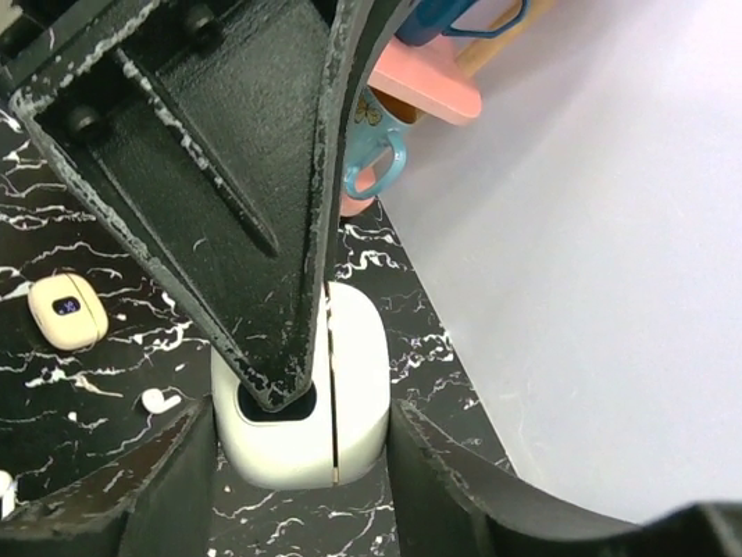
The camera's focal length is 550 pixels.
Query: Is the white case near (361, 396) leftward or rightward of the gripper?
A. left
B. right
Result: B. right
